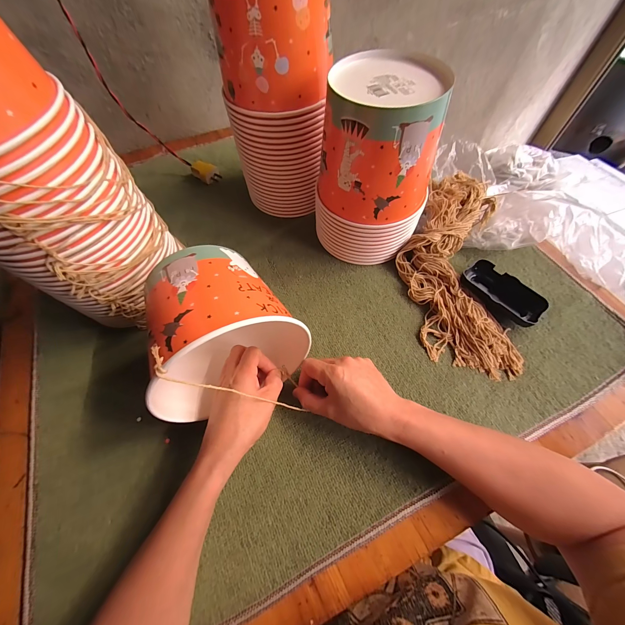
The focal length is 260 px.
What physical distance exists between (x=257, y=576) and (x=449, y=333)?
0.349 m

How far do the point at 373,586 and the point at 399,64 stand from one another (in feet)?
1.822

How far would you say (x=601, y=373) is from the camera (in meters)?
0.331

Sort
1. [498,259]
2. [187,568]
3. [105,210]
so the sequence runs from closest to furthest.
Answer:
[187,568] < [105,210] < [498,259]

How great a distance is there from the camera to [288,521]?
278 millimetres

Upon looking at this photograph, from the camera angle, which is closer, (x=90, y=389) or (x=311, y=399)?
(x=311, y=399)

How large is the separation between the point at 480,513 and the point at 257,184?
540mm

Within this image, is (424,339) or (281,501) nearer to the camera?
(281,501)

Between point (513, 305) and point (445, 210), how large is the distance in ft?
0.564

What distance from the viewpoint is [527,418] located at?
1.028 ft

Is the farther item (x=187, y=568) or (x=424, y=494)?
(x=424, y=494)

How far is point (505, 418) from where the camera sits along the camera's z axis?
0.315 meters

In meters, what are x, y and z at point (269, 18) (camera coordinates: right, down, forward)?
(-0.045, -0.308, 0.275)

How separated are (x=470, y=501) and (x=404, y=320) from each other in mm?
216

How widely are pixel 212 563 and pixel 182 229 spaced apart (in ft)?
1.564

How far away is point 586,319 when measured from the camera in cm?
36.6

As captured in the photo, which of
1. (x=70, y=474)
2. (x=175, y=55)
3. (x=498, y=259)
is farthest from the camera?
(x=175, y=55)

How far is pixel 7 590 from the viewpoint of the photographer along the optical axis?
0.265m

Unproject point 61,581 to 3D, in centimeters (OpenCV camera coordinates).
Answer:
(-24.9, 26.7, 26.0)

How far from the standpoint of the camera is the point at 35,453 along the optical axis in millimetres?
316

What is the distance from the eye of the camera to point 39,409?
338 millimetres

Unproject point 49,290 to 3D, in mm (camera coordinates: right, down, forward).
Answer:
(-299, -25, 299)

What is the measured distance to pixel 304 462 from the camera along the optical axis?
302mm
